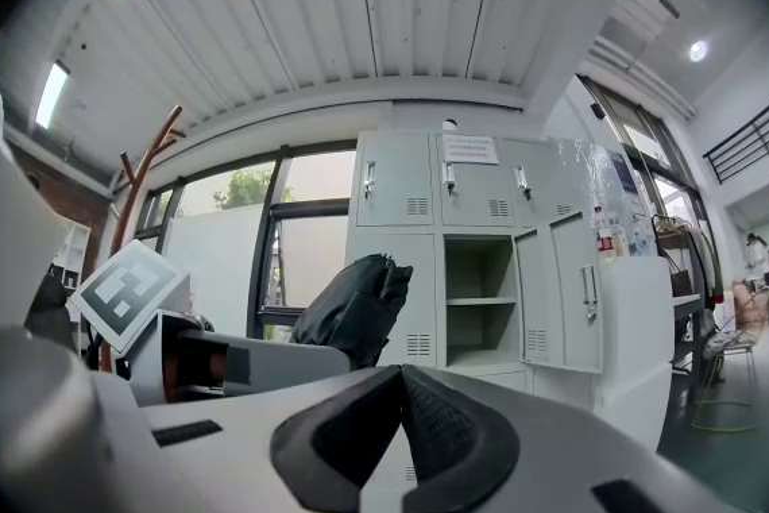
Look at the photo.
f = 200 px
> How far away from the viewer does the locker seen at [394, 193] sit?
27.3 inches
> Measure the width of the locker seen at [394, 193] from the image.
9.9 inches
